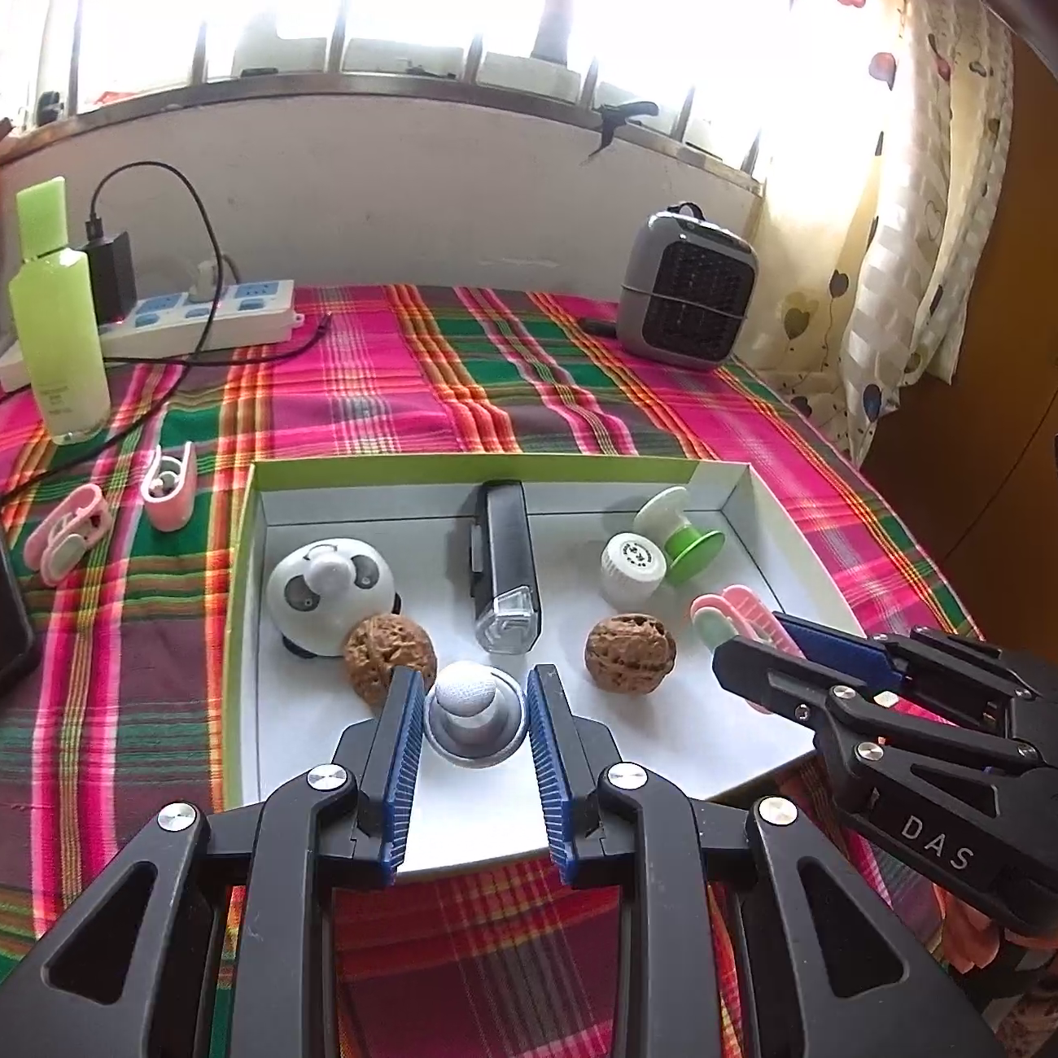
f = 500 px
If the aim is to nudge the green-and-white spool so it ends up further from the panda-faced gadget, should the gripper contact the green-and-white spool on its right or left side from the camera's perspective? left
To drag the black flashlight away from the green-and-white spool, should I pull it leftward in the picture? yes
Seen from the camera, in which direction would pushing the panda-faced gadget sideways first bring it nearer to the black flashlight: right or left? right
